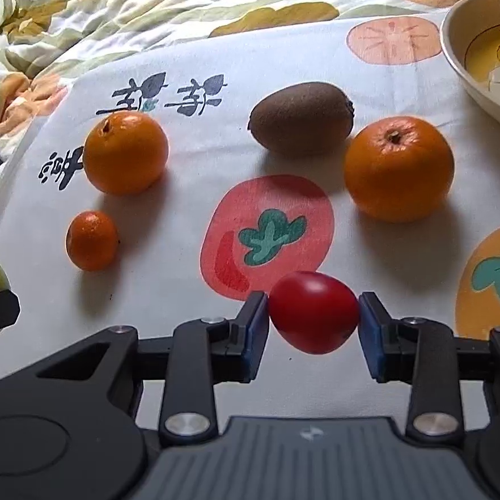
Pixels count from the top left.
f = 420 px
Going straight to the kiwi from the small mandarin at [92, 240], does the wrist move toward the image's right or left side?
=> Right.
When the small mandarin at [92, 240] is pulled away from the kiwi, which side of the small mandarin at [92, 240] goes first, right or left?
=> Left.
Someone sees this photo reflected in a mirror. Which half, left or right, should they look at to find the part of the cream bowl at [485, 102]?
=> Left.
Which would a lidar pulse from the camera bounce back from sooner: the kiwi or the red tomato at [313, 311]?
=> The red tomato.
If your eyes travel up the frame, which of the kiwi or the red tomato at [313, 311] is the final one they meet?
=> The kiwi.
